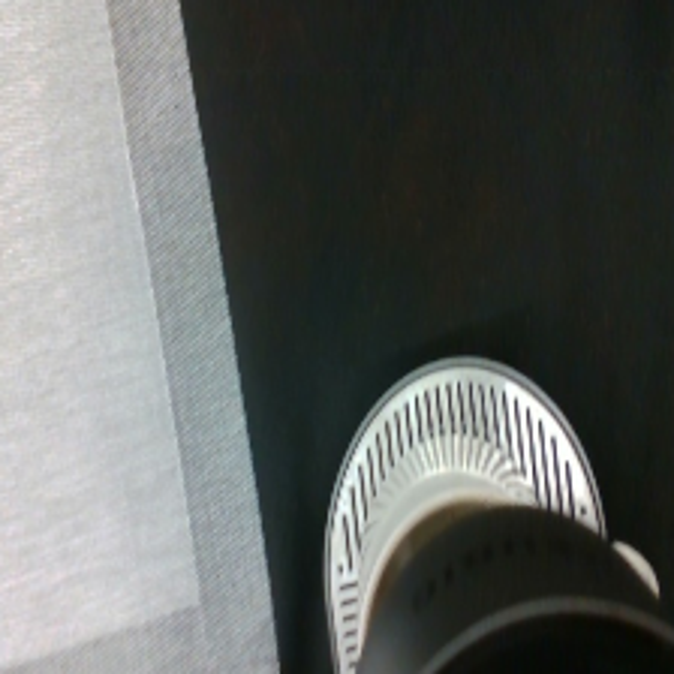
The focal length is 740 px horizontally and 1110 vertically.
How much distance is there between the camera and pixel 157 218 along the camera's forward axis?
428 millimetres

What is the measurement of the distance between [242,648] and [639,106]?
302mm

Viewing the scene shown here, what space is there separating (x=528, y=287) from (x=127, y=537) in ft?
0.82

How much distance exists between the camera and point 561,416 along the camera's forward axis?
0.39 m

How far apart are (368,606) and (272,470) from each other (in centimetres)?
12.9

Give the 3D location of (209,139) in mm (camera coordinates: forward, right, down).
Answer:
(424, -80, -76)

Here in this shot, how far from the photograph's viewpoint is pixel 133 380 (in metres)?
0.43

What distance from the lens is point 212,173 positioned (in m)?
0.42

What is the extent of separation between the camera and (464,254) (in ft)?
1.37

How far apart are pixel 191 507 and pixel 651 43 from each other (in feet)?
1.02

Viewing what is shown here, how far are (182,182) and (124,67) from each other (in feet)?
0.18

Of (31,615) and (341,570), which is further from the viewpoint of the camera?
(31,615)

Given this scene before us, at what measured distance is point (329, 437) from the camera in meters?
0.42

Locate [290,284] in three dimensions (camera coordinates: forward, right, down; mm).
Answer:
(424, -33, -21)

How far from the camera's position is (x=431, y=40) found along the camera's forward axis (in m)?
0.41

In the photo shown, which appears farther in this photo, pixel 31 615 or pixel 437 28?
pixel 31 615

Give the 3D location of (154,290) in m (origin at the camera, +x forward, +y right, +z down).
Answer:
(0.430, -0.112, -0.018)

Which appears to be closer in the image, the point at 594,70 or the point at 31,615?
the point at 594,70

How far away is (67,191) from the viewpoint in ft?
1.41

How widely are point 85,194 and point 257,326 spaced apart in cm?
11.1

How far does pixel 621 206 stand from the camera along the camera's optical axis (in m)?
0.41
